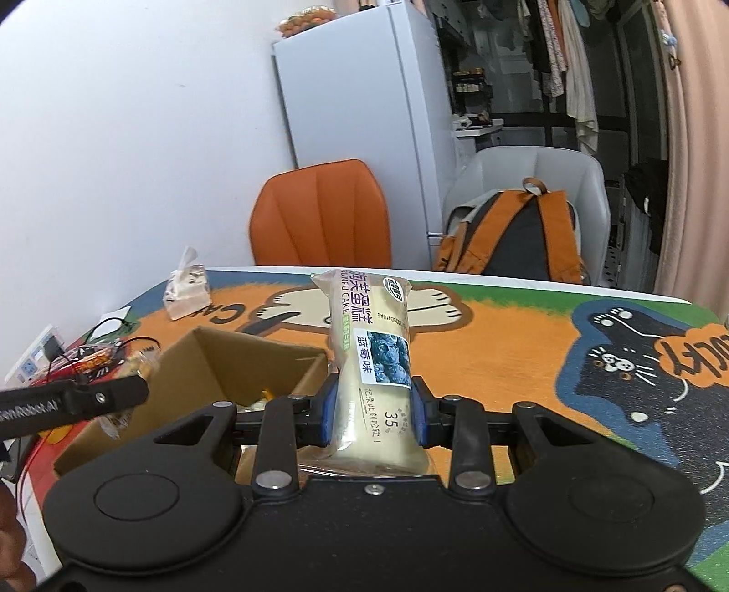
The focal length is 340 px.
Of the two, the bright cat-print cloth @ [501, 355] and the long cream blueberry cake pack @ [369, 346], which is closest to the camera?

the long cream blueberry cake pack

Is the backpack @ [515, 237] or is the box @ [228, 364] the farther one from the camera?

the backpack

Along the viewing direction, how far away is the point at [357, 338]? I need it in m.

approx. 0.141 m

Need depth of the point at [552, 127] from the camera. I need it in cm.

approx. 248.5 cm

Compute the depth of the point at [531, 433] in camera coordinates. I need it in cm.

approx. 7.4 cm

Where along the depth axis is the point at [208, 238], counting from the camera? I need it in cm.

approx. 96.1 cm

